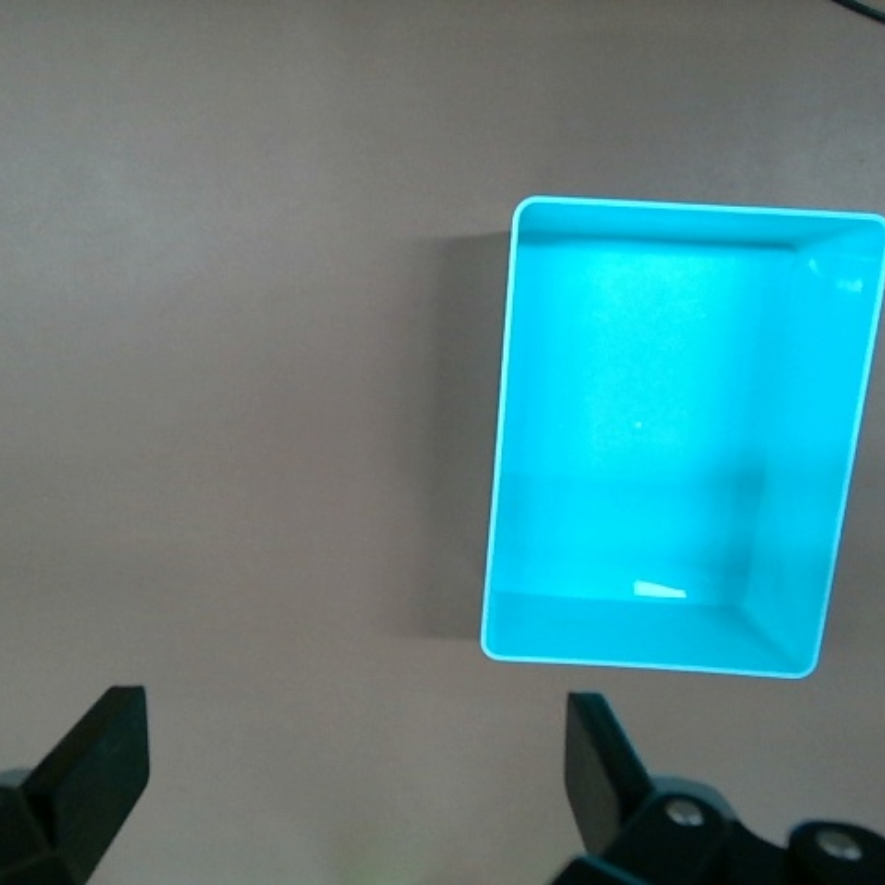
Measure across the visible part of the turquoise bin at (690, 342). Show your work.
True span ≈ 25.1 cm
Edges: (499, 422), (853, 449)
Apparent span = sqrt((853 - 499)^2 + (449 - 422)^2) = 355 px
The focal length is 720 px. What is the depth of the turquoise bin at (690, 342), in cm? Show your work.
Distance = focal length * true span / apparent span = 720 * 25.1 / 355 = 50.9 cm
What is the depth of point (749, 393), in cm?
56.8
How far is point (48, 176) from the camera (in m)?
0.56
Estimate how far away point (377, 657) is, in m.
0.63
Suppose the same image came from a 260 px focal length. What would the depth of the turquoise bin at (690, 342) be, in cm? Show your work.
Distance = focal length * true span / apparent span = 260 * 25.1 / 355 = 18.4 cm
